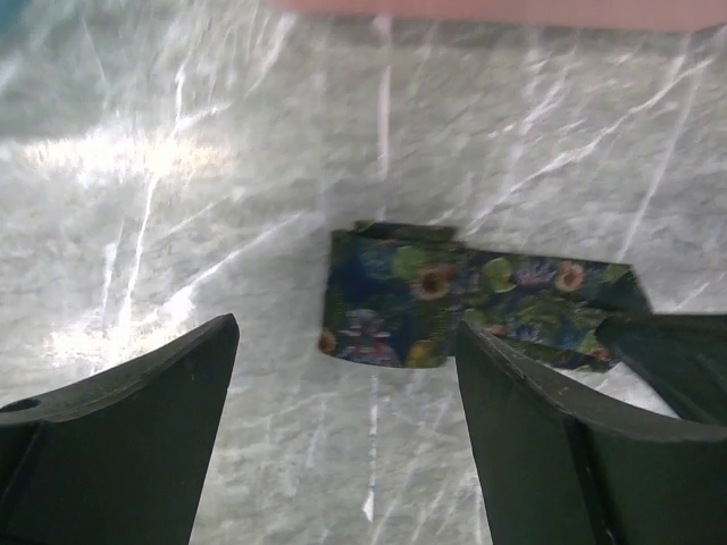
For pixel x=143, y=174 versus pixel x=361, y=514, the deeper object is pixel x=361, y=514.
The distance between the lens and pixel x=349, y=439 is 285 mm.
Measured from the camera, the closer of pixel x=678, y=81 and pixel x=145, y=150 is pixel x=145, y=150.
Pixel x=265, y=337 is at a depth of 260 mm.
